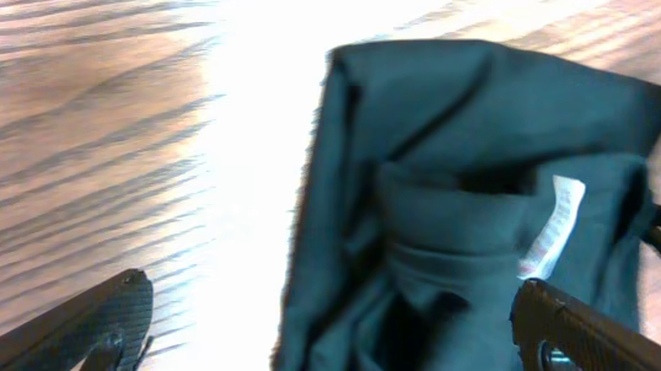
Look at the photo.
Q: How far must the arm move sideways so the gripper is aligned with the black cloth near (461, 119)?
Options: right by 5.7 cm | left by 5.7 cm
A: right by 5.7 cm
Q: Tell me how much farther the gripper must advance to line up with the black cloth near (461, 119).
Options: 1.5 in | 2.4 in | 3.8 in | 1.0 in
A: 3.8 in
